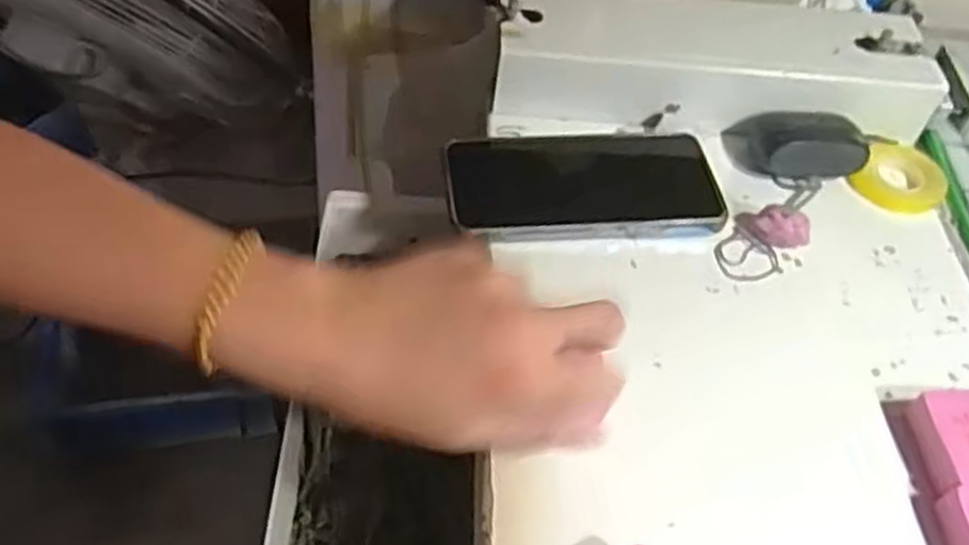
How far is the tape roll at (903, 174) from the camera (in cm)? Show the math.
Edges: (868, 154), (943, 203)
True size ≈ 5.1 cm
Apparent size = √((943 - 868)² + (203 - 154)²) = 90 px
Focal length ≈ 830 px
Depth = focal length × true size / apparent size = 830 × 5.1 / 90 = 47.0 cm
